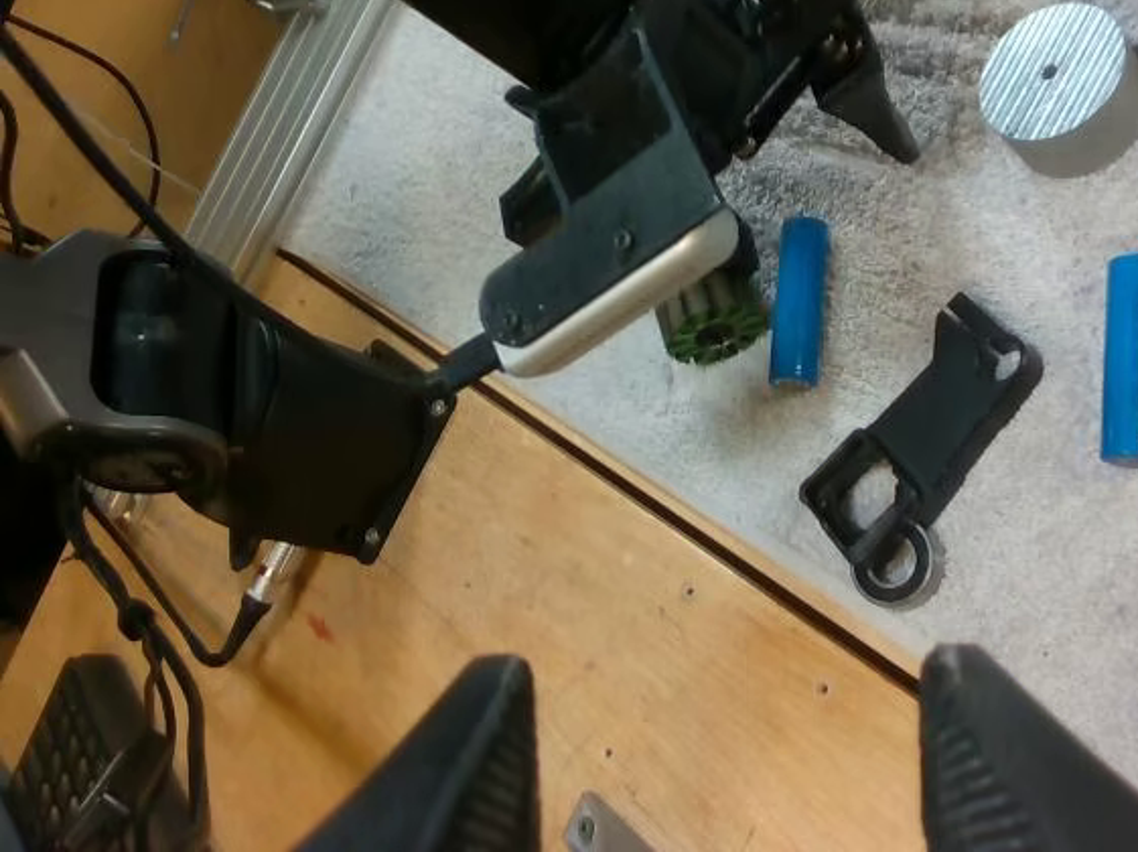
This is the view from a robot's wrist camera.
**Question:** Measuring in pixels up from the bottom edge of the photo, is the blue cylinder at (1132, 424) at a greater height than the round grey disc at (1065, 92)?
**Answer:** no

**Question:** Suppose the image is mirrored across its horizontal midline. Is the round grey disc then left or right of centre?
**Answer:** right

